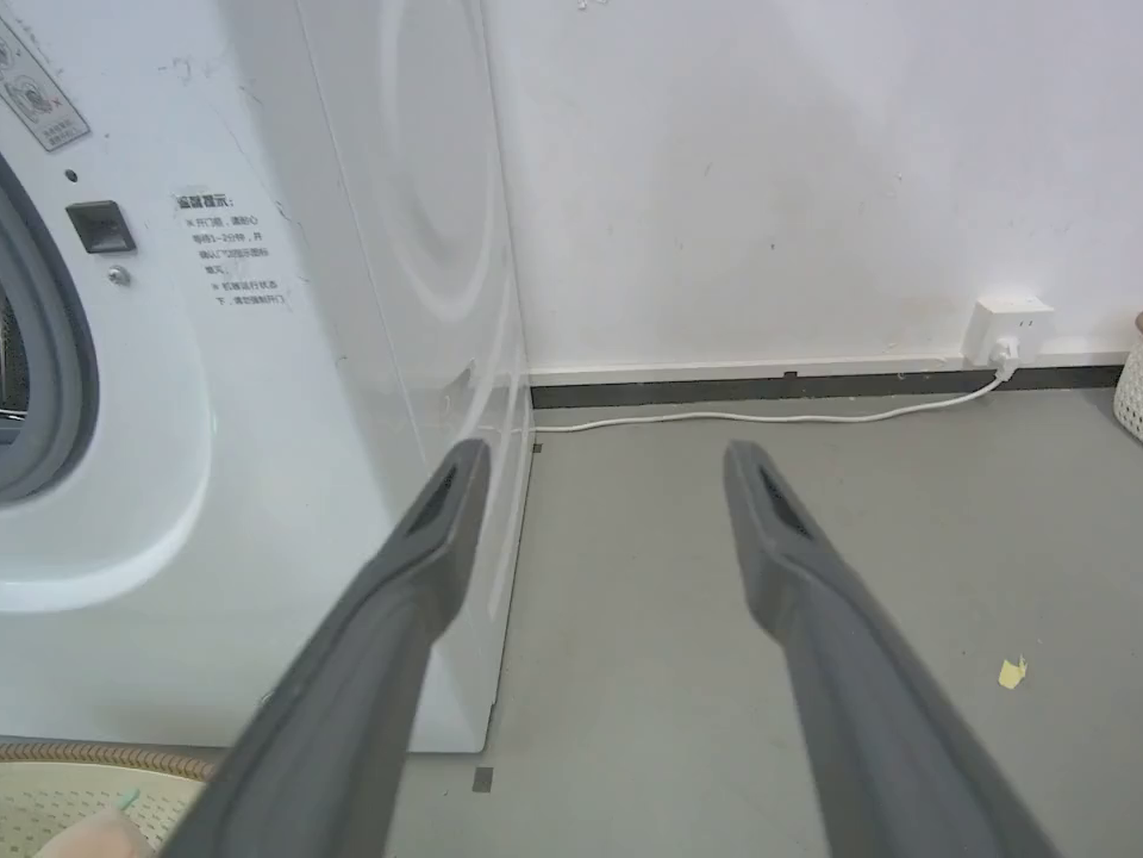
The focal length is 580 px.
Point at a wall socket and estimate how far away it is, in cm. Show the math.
Pixel: (1006, 317)
Edge pixels: (967, 333), (1052, 328)
Size in the image = √((1052 − 967)² + (333 − 328)²) = 85 px
True size ≈ 11.2 cm
Distance = focal length × true size / size in the image = 580 × 11.2 / 85 = 76.4 cm
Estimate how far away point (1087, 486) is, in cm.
72.4
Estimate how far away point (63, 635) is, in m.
0.402
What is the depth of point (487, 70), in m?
0.633
